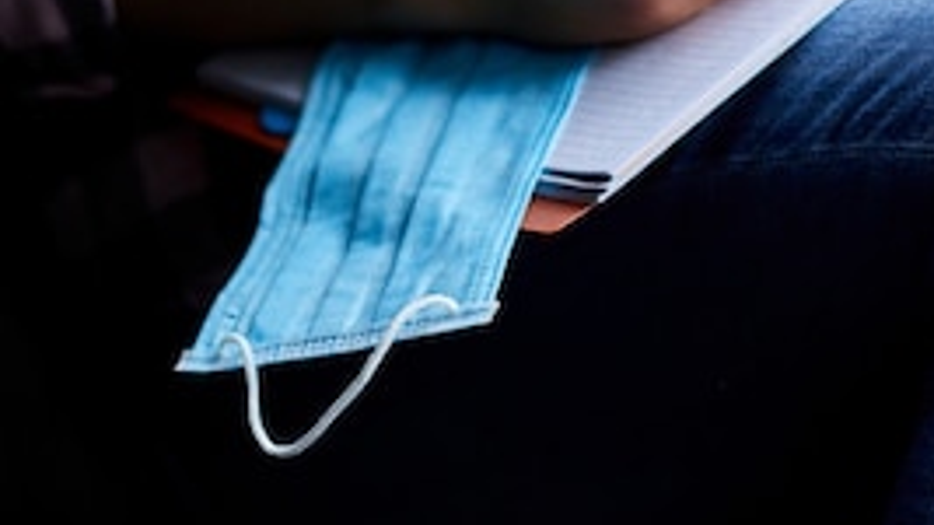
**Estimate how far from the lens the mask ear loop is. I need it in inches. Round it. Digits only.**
43

